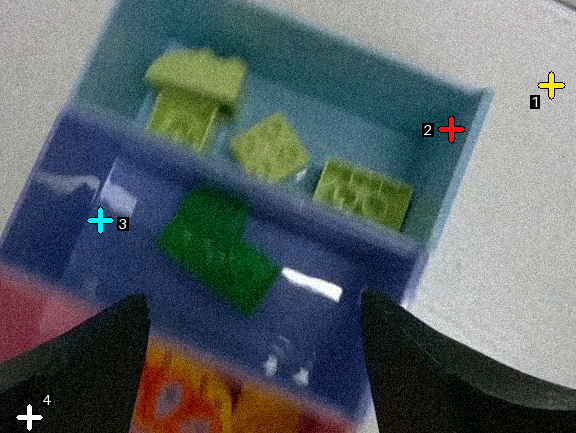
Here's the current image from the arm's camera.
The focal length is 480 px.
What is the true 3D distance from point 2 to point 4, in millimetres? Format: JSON {"result_mm": 206}
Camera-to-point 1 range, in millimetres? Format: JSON {"result_mm": 288}
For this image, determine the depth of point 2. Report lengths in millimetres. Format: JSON {"result_mm": 227}
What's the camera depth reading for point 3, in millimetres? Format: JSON {"result_mm": 263}
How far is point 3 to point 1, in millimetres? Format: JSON {"result_mm": 270}
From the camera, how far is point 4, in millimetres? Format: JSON {"result_mm": 74}
